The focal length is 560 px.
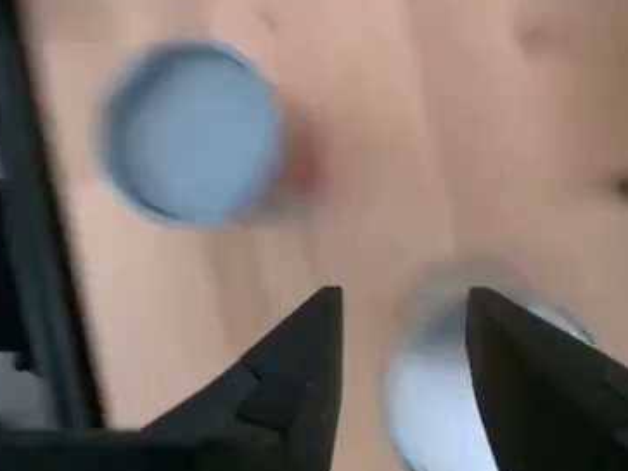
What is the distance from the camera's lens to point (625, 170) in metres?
0.238

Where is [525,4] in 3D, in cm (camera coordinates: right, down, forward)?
(9.7, -10.6, 24.5)

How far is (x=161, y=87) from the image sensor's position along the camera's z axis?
0.636 ft

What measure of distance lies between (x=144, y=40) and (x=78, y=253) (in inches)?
4.43

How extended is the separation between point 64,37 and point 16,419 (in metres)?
1.128

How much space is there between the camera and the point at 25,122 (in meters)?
0.294

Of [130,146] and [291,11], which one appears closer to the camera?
[130,146]

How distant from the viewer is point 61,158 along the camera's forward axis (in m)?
0.296

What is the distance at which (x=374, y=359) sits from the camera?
0.263 m

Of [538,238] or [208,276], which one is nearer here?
[538,238]

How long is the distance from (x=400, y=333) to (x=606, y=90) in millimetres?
145

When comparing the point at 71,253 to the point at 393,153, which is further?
the point at 71,253

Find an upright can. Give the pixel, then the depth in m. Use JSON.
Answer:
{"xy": [438, 400], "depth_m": 0.161}

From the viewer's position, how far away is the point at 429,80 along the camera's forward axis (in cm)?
25.5

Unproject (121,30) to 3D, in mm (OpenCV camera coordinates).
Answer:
(-96, -104, 286)

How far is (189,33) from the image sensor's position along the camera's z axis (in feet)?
0.915

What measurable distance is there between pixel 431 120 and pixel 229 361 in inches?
5.93

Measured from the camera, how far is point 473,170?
0.252 m
